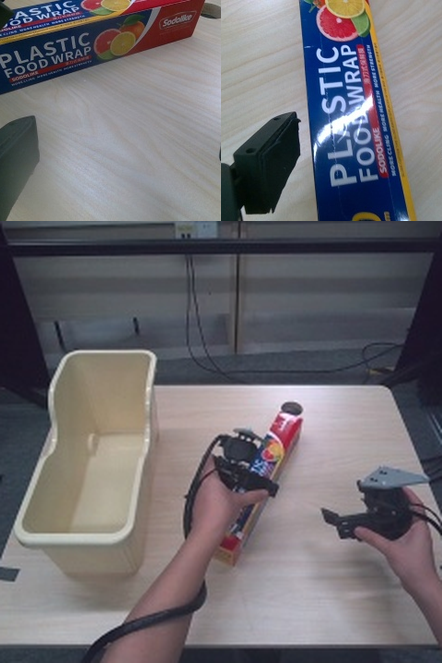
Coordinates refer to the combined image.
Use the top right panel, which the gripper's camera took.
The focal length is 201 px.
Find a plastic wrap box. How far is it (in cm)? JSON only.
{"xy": [352, 138], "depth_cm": 11.5}
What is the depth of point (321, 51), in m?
0.130
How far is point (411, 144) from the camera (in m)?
0.175
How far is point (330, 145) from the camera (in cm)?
11.2
